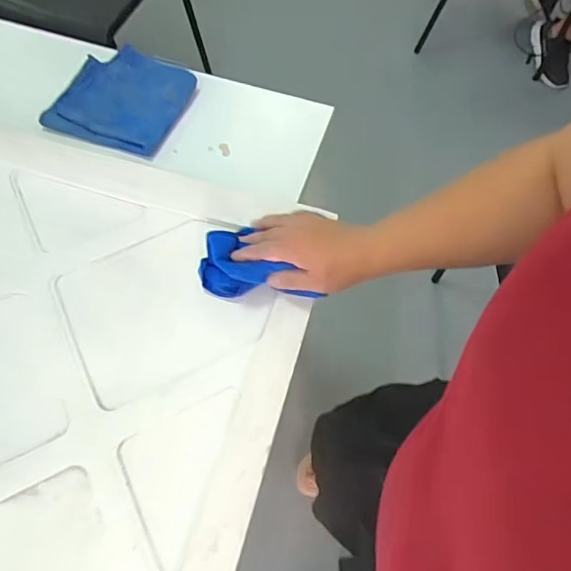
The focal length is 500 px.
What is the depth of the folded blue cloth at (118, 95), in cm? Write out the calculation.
Opposite edges: (39, 122), (197, 79)
Real span ≈ 21.8 cm
Span in pixels = √((197 − 39)² + (122 − 79)²) = 164 px
Distance from the camera = focal length × real span ÷ span in pixels = 500 × 21.8 ÷ 164 = 66.5 cm
